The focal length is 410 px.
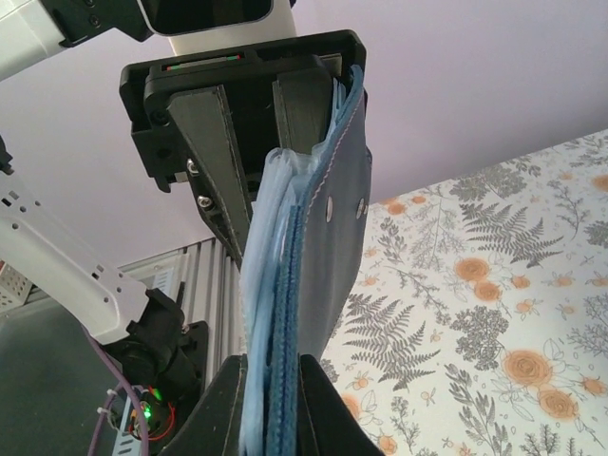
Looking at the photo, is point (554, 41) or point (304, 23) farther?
point (554, 41)

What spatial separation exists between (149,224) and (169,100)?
2.105ft

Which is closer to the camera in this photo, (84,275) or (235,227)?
(235,227)

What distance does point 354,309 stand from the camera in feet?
1.806

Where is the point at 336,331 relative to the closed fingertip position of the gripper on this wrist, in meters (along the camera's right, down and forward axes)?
(0.048, 0.098, 0.436)

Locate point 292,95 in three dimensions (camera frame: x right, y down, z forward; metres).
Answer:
(-0.005, -0.047, 0.145)

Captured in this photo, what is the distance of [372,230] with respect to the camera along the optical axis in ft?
2.171

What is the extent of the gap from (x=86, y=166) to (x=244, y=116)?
23.85 inches

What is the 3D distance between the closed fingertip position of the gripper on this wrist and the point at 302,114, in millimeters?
89

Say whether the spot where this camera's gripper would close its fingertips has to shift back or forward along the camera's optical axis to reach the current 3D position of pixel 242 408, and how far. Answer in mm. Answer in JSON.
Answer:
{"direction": "back", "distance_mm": 25}

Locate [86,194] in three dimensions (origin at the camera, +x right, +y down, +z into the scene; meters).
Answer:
(-0.383, -0.060, 0.687)

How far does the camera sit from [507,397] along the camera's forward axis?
41.4 centimetres

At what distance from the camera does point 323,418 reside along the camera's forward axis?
0.210 ft

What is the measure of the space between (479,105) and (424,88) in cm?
10.1

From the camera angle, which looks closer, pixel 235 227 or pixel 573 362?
pixel 235 227

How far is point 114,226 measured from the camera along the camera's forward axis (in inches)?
28.84

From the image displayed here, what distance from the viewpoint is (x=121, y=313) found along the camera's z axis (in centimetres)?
40.3

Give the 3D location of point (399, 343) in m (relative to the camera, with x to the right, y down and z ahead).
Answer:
(0.112, 0.137, 0.494)

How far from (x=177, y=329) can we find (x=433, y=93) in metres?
0.518

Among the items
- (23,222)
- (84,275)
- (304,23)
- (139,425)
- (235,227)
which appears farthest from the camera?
(304,23)

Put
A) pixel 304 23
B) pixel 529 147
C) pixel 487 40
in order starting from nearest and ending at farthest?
pixel 304 23 < pixel 487 40 < pixel 529 147

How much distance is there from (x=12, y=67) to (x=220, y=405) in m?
0.280

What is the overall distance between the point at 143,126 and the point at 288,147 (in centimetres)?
6.9

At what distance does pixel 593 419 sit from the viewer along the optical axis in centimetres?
38.1

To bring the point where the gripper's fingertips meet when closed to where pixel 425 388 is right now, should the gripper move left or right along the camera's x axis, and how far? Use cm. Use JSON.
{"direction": "right", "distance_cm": 13.5}

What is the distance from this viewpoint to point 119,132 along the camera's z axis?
631 millimetres

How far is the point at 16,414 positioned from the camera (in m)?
0.564
